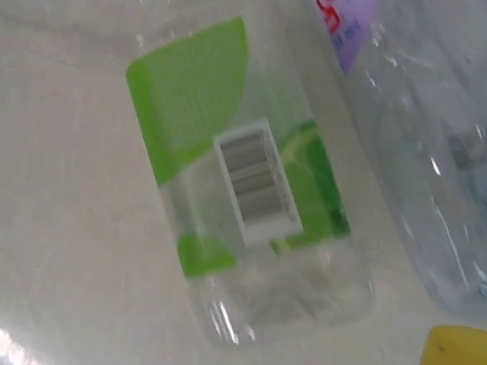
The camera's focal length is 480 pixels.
(1) The green-labelled bottle at pixel (241, 172) stays where it is. Does the purple-labelled bottle at pixel (411, 87) need to be moved left or right to reach it?
Solution: left
(2) In which vertical direction within the image would the gripper move away from the green-labelled bottle at pixel (241, 172)?
Solution: down
(3) If the robot picked up the purple-labelled bottle at pixel (411, 87) and carried it over to the green-labelled bottle at pixel (241, 172), would it move up or down in the image?
Solution: down
